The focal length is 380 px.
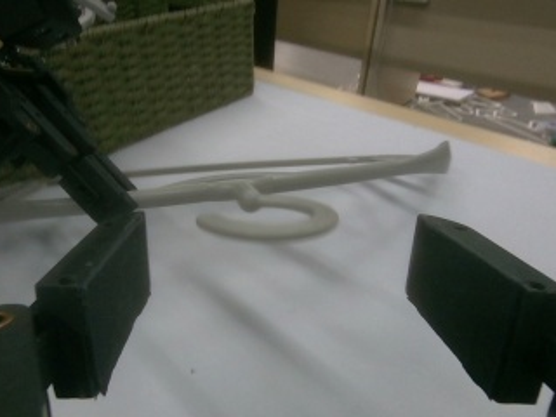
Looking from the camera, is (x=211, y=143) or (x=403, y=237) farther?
(x=211, y=143)

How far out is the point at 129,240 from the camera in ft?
0.28

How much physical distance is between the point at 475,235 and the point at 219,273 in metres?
0.19

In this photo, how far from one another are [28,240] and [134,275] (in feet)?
0.82

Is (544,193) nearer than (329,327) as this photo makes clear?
No

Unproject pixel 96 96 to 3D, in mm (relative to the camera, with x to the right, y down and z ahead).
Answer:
(-175, -108, 349)

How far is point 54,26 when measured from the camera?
7.95 inches

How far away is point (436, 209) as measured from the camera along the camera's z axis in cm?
32.5

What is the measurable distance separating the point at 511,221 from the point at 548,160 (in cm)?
15.3

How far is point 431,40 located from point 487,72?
21.2cm

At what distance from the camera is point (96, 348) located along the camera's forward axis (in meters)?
0.07

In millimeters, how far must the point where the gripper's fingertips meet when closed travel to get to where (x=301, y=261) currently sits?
162

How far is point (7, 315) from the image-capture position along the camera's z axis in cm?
6.1

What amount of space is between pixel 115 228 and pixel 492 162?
0.39m

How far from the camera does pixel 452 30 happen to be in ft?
4.28

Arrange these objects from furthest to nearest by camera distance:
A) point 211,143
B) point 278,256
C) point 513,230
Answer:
1. point 211,143
2. point 513,230
3. point 278,256

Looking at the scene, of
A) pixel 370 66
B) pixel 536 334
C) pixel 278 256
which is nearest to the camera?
pixel 536 334

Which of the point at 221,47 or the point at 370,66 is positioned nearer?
the point at 221,47

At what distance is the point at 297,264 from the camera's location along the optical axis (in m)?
0.27

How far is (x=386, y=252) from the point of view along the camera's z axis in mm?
282

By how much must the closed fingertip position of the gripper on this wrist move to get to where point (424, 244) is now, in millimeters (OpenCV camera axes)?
(38, 3, -13)

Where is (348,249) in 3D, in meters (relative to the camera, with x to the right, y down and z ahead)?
(0.051, 0.030, 0.282)

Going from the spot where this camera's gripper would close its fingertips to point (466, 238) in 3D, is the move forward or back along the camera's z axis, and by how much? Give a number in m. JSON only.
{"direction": "back", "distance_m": 0.022}

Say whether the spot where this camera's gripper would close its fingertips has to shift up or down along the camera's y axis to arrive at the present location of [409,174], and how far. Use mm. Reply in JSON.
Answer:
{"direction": "up", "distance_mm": 38}

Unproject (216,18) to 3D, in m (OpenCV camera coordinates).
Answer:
(-0.071, -0.217, 0.424)

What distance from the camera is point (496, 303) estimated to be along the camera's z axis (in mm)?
78

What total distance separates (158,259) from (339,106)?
0.32 m
